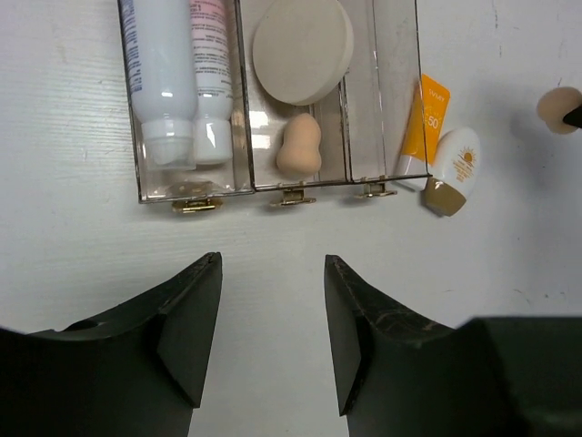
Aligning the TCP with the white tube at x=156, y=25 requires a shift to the left.
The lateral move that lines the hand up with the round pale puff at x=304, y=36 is 0.019 m to the right.
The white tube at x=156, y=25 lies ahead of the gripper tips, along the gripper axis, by 0.153 m.
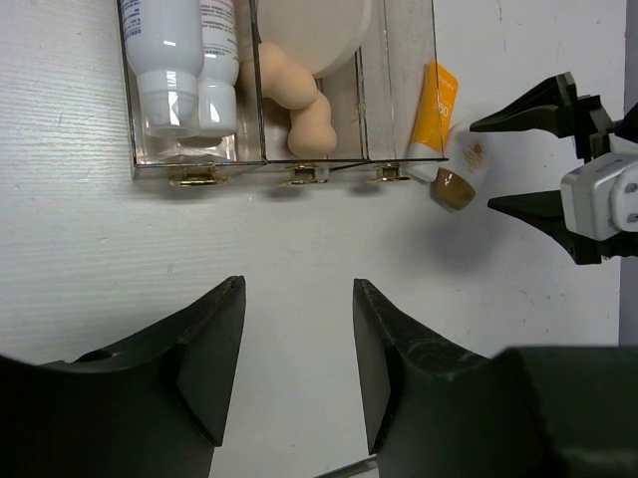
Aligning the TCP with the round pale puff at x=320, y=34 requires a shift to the right.
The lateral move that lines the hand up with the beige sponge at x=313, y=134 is 0.006 m to the right.
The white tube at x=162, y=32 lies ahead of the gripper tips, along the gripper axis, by 0.140 m.
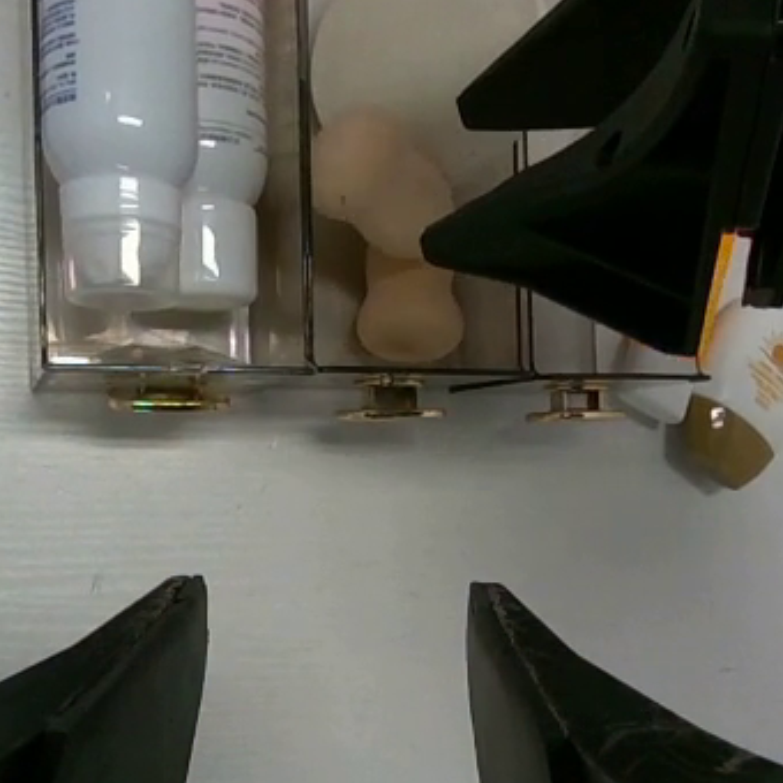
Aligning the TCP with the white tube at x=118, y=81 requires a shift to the left.
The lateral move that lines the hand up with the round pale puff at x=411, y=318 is 0.020 m to the right.
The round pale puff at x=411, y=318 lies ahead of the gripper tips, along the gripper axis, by 0.173 m.
